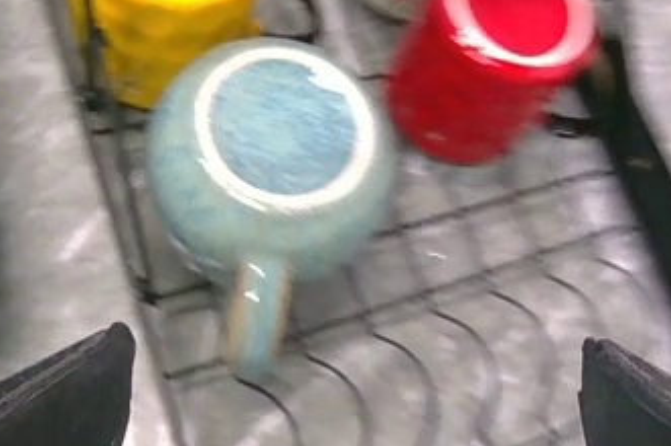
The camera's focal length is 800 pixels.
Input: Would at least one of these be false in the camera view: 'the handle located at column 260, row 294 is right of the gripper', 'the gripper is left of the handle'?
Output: Yes
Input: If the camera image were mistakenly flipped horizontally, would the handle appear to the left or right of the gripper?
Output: Right
